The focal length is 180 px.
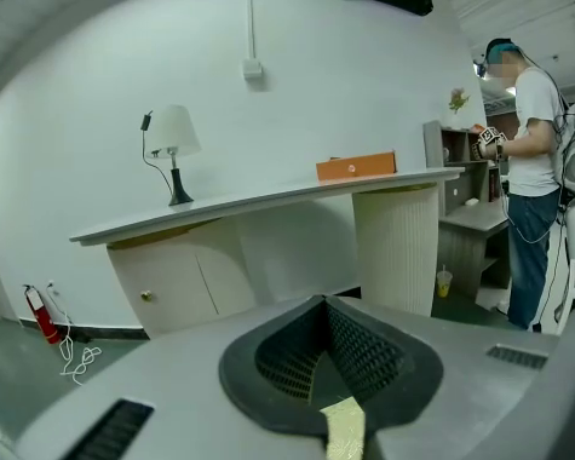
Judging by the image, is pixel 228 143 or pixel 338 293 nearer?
pixel 228 143

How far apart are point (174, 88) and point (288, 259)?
1036 mm

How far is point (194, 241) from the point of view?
1.380ft

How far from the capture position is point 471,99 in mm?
786

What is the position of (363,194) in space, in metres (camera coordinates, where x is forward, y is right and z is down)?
(0.492, 0.220, -0.103)

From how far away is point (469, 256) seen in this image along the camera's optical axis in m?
0.753

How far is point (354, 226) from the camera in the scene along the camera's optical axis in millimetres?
948

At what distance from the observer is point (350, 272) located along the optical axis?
101.9 centimetres

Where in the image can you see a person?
[533, 190]

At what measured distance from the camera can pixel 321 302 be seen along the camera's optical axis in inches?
4.15

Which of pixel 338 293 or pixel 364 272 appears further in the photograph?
pixel 338 293

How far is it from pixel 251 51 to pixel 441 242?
1576mm

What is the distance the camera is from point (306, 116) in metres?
0.792

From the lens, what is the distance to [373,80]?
2.463ft

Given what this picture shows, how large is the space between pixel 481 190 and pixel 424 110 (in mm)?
838

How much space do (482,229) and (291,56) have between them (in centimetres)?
133.6

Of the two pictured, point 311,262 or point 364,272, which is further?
point 311,262

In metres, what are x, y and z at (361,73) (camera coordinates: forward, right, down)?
(0.737, 0.375, -0.866)

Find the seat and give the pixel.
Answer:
(344,442)
